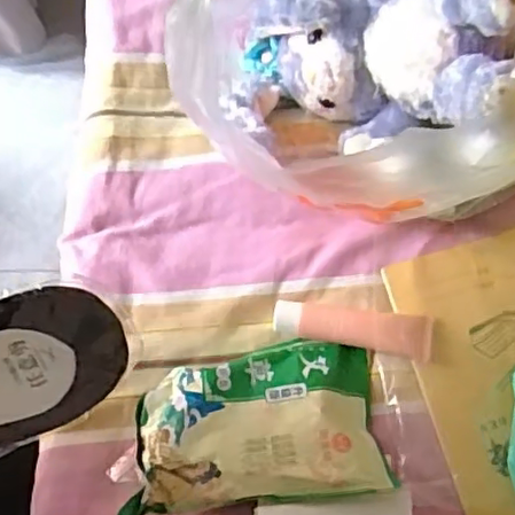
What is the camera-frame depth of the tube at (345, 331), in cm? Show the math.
Edges: (273, 318), (432, 339)
Actual size parallel to the image plane ≈ 13.5 cm
Size in pixels = sqrt((432 - 273)^2 + (339 - 318)^2) = 160 px
Focal length ≈ 700 px
Depth = focal length * actual size / size in pixels = 700 * 13.5 / 160 = 59.1 cm
